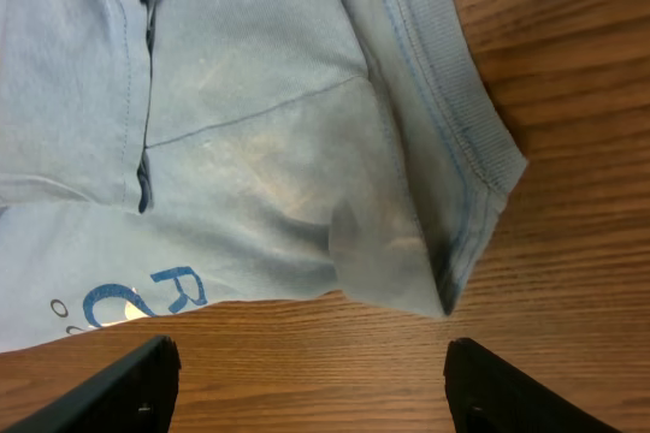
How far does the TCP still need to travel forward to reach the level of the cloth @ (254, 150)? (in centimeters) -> Approximately 9.3 centimeters.
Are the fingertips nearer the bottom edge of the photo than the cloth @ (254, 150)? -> Yes.
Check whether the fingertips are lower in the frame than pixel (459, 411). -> No.
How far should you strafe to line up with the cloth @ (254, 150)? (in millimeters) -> Best guess: 25 millimeters left.
